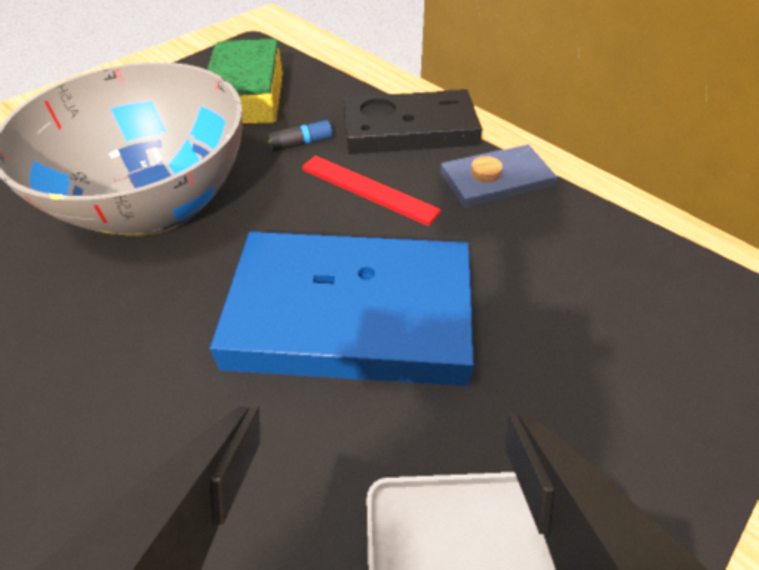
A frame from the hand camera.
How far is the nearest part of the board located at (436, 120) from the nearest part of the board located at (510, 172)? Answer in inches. 0.8
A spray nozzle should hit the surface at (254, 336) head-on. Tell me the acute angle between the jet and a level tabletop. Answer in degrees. 90
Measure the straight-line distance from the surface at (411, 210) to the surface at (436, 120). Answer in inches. 3.8
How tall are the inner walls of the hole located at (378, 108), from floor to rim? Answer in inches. 0.2
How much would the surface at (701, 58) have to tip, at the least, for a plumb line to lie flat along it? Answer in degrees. 0
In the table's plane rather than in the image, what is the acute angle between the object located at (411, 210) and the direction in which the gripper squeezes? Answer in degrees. 33
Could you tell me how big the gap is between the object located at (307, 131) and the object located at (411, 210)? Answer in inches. 0.7
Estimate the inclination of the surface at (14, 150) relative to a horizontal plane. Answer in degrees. 75
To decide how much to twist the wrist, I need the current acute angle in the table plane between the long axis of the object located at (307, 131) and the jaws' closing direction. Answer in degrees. 23
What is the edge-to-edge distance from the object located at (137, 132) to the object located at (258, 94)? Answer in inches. 1.2
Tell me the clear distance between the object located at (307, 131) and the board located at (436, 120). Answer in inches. 0.5
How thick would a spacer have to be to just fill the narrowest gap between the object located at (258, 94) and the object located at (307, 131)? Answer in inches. 1.1
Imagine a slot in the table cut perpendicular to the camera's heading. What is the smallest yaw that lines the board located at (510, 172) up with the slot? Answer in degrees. 19
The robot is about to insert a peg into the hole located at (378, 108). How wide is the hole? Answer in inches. 1.2
